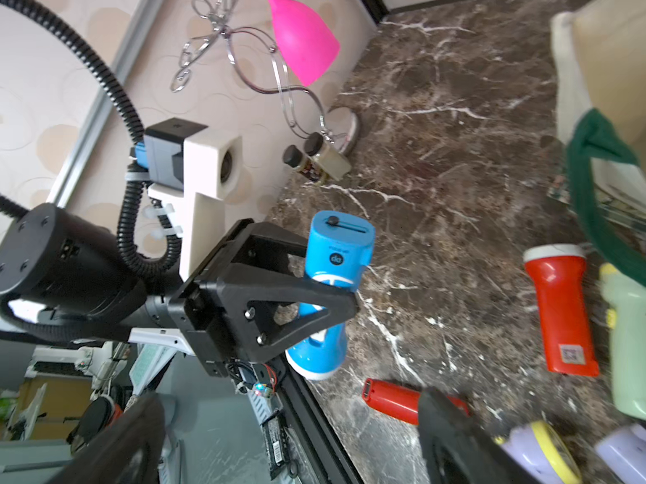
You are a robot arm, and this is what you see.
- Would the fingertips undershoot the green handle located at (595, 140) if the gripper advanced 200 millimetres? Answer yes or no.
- No
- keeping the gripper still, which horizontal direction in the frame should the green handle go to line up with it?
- Left
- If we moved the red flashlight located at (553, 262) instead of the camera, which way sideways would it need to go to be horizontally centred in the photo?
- Left
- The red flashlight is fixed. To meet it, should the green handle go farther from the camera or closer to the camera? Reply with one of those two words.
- Farther
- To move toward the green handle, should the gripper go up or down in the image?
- Up
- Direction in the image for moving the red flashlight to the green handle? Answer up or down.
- Up
